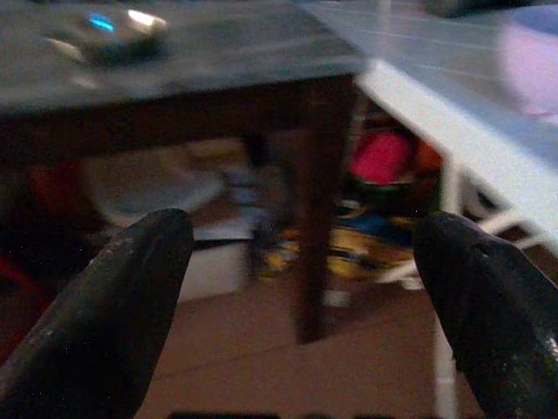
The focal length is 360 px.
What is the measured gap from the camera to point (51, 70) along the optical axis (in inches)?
15.84

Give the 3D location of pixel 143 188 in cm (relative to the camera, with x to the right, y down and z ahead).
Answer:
(-33.4, -5.1, 85.9)

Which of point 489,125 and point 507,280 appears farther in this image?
point 489,125

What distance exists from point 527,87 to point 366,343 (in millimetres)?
712

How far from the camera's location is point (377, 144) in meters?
0.984

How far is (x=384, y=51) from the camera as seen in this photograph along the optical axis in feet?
1.420

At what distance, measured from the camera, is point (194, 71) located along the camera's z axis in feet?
1.314

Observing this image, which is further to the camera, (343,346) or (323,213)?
(343,346)

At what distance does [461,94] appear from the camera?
1.094 ft

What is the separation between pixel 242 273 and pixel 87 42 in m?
0.627

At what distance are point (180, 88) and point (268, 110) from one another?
0.103 metres

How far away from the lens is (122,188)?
0.858 metres

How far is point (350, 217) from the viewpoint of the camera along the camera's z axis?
2.910 ft

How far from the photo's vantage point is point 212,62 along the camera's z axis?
421 millimetres

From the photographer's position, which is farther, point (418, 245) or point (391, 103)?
point (391, 103)

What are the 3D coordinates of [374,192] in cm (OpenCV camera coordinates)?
(23.9, -4.5, 91.4)

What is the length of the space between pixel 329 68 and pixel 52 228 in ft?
2.809
